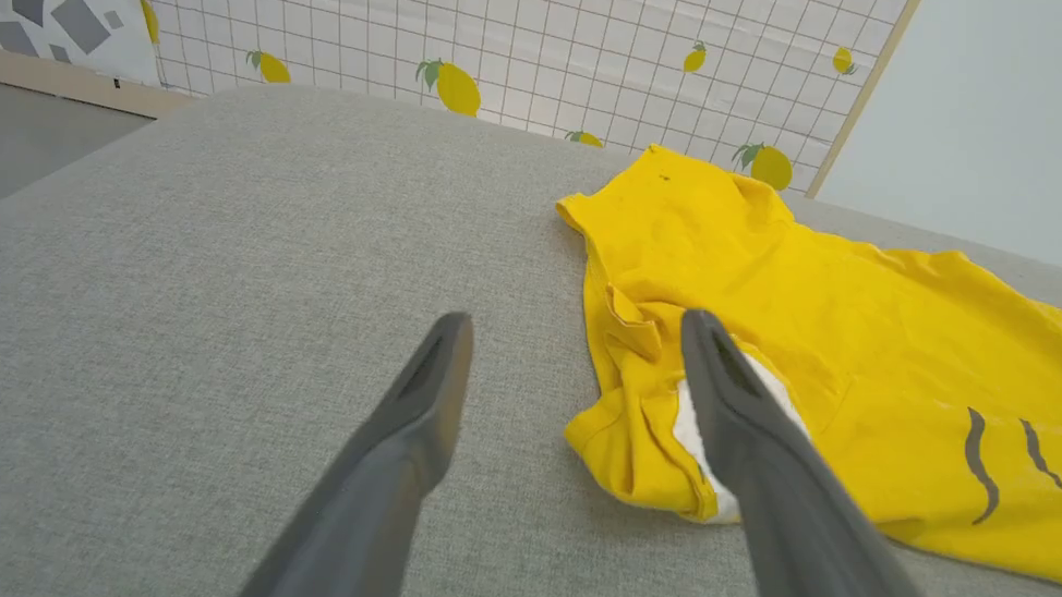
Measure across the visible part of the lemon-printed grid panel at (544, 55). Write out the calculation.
True span ≈ 125.9 cm
Endpoints: (156, 55), (882, 55)
Apparent span = 882 - 156 = 726 px
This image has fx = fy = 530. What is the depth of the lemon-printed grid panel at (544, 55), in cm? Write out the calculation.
Depth = focal length × true span / apparent span = 530 × 125.9 / 726 = 91.9 cm
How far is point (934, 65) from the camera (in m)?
0.984
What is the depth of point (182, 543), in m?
0.167
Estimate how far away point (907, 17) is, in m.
0.797
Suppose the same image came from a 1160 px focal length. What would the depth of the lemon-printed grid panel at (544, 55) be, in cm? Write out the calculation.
Depth = focal length × true span / apparent span = 1160 × 125.9 / 726 = 201.2 cm
